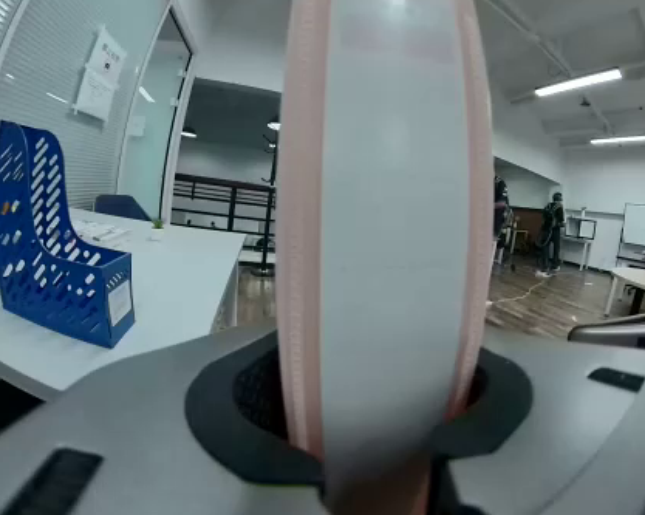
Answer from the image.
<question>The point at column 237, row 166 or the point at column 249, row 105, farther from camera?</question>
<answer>The point at column 237, row 166 is deeper.</answer>
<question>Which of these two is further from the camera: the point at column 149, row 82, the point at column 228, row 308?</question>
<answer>I think the point at column 149, row 82.</answer>
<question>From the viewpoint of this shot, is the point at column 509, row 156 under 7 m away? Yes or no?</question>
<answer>yes</answer>
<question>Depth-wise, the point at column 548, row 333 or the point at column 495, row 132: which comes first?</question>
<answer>The nearer one is the point at column 548, row 333.</answer>
